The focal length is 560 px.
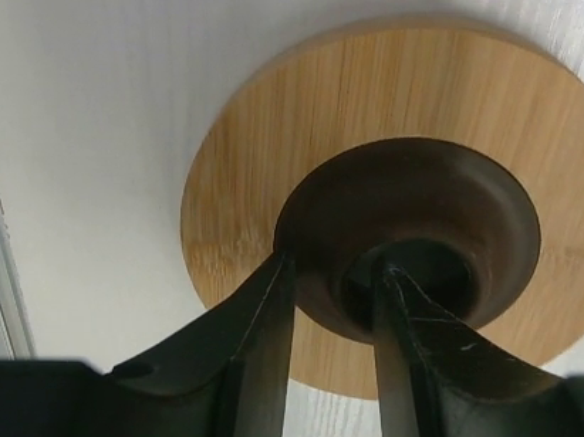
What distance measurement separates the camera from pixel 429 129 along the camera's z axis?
0.125 meters

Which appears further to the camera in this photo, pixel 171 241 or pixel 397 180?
pixel 171 241

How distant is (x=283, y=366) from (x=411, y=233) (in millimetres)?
42

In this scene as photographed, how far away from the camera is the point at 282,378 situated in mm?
120

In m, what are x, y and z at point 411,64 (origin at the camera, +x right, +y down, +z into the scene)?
(0.026, -0.033, 0.117)

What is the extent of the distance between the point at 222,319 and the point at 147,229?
2.85 inches

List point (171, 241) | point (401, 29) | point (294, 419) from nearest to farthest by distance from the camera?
point (401, 29), point (171, 241), point (294, 419)

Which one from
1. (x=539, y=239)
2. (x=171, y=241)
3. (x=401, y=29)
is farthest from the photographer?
(x=171, y=241)

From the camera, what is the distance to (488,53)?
11.4cm

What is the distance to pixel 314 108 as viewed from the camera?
0.408ft

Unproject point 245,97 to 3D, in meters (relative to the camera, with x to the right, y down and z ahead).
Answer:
(-0.011, -0.027, 0.125)

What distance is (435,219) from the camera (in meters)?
0.128

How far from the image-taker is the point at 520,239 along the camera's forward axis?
135 millimetres

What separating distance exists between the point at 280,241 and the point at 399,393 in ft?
0.231

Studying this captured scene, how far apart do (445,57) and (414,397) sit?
0.077 metres

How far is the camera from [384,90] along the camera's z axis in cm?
12.1

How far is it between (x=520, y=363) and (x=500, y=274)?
6.6cm

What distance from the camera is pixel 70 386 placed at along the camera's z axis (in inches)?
1.38

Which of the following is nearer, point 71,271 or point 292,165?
point 292,165

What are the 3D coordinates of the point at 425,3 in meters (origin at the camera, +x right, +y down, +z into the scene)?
(0.030, -0.048, 0.120)

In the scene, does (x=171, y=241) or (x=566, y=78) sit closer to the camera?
(x=566, y=78)

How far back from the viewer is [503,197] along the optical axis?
0.426 ft

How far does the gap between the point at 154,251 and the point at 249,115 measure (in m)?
0.060
